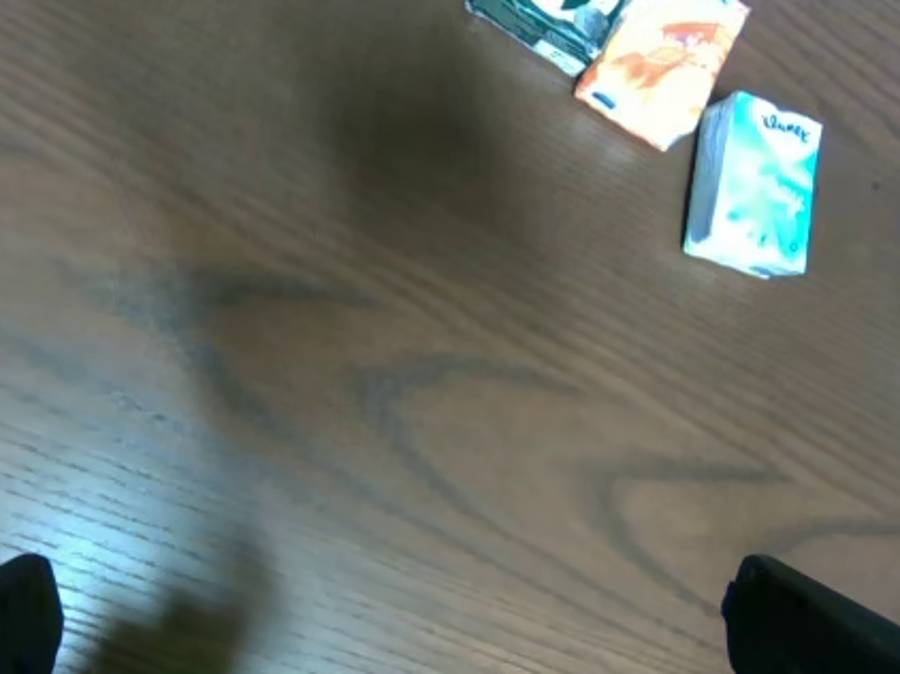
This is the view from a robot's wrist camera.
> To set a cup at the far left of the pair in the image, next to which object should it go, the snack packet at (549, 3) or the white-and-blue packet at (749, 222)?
the snack packet
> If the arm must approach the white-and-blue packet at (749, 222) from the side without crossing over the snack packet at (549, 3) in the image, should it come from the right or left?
right
